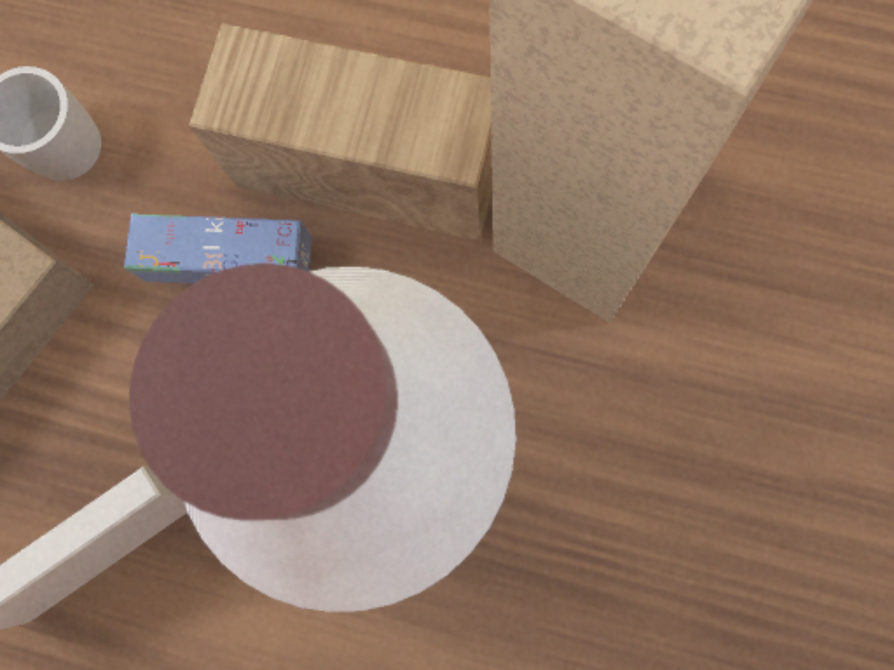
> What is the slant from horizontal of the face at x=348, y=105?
about 0°
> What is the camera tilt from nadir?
about 12°
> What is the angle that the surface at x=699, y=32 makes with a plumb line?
about 90°
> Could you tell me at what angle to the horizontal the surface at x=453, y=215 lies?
about 90°
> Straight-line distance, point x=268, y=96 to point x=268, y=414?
about 7.2 inches
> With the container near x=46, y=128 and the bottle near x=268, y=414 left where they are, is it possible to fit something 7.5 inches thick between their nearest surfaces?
no
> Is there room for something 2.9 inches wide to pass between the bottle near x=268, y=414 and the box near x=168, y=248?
no
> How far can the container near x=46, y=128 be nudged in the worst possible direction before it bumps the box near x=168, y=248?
about 1.3 inches
